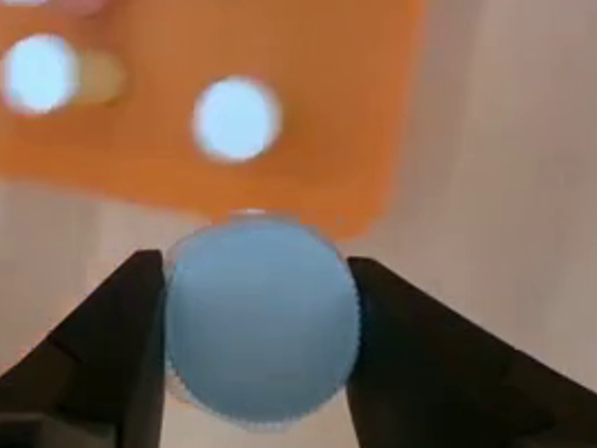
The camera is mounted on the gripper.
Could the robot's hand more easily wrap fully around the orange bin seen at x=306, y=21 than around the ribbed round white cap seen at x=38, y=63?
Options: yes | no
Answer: no
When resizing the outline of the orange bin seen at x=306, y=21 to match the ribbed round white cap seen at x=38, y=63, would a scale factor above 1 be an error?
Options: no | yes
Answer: yes
